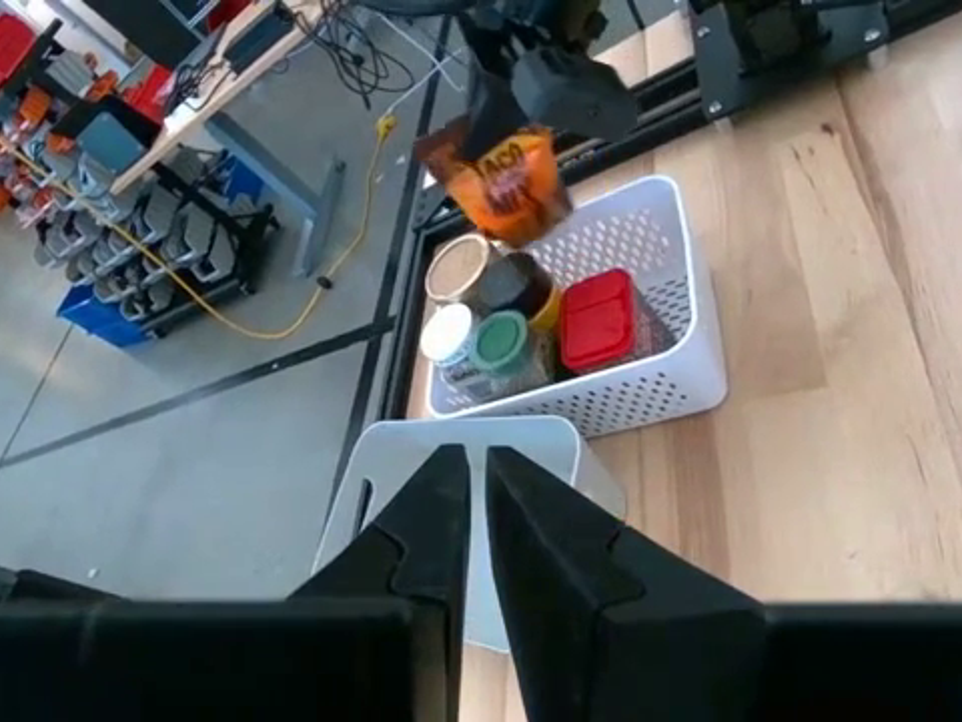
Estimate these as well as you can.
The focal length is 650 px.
Robot, how far are your fingertips from the white slotted bin @ 624,231? Answer in meters.
Answer:
0.398 m, roughly.
